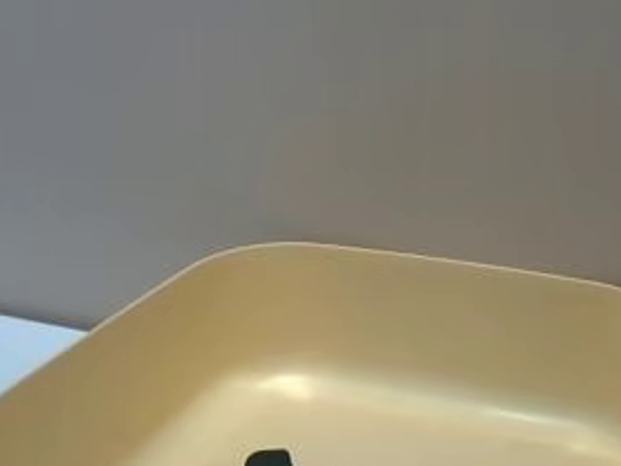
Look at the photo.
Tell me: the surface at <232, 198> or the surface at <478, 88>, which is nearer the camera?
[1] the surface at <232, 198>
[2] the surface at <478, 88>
2
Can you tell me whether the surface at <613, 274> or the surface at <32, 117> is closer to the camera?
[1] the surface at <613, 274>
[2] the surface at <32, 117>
1
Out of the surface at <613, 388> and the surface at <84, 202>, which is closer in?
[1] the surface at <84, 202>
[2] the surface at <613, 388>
2
